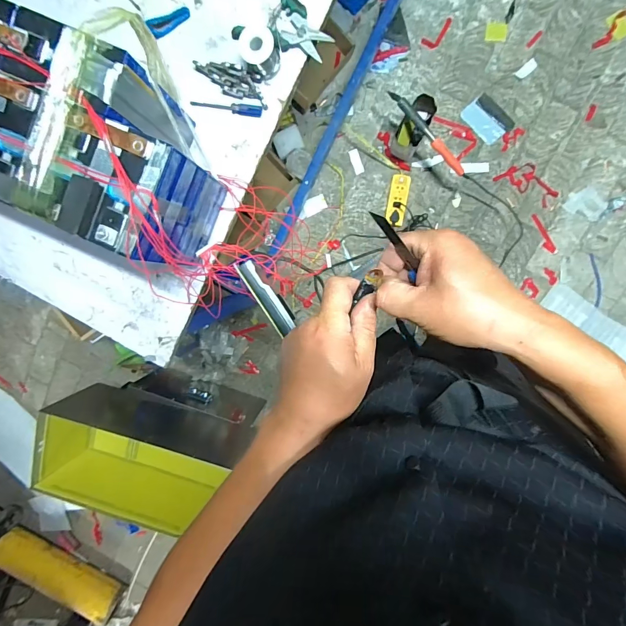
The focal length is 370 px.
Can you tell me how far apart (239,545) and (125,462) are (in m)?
1.241

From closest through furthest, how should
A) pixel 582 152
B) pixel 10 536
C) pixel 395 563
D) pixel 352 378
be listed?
pixel 395 563
pixel 352 378
pixel 582 152
pixel 10 536

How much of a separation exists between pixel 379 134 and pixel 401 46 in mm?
292

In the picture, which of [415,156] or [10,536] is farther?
[10,536]

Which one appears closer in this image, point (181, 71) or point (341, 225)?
point (181, 71)

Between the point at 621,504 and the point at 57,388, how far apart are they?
6.222 feet

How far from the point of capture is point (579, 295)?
124.4cm

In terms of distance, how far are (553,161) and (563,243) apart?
0.903ft

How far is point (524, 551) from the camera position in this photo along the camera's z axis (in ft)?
0.620

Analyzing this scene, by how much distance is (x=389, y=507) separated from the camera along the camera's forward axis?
0.235 metres

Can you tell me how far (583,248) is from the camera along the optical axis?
1.232 m

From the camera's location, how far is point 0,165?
1.508 feet

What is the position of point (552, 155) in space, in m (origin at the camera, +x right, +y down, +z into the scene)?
(0.799, -0.525, 1.220)

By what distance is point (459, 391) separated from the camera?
289 millimetres

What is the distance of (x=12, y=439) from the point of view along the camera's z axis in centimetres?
166.2

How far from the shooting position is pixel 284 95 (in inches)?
23.64

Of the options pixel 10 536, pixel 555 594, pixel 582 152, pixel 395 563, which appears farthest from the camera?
pixel 10 536

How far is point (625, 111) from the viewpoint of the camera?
1177 millimetres

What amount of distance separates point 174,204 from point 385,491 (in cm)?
43.3

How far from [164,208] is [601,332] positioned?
54.25 inches

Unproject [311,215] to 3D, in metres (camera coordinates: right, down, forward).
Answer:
(-0.005, -0.360, 1.351)

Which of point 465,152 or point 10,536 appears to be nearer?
point 465,152

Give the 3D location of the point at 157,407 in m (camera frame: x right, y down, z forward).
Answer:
(-0.605, 0.369, 1.426)
